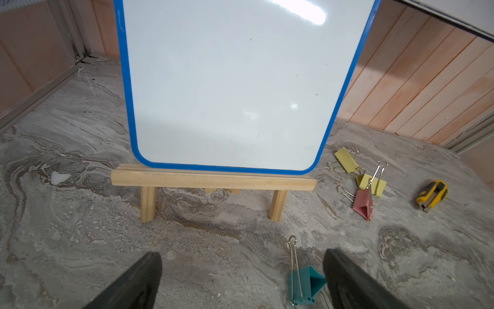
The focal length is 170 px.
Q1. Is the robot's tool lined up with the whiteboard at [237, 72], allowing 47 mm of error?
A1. no

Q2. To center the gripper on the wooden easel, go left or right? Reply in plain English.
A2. Left.

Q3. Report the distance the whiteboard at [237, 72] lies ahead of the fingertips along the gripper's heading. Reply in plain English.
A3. Roughly 105 mm ahead of the tips.

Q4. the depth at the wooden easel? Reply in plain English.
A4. Somewhere near 166 mm.

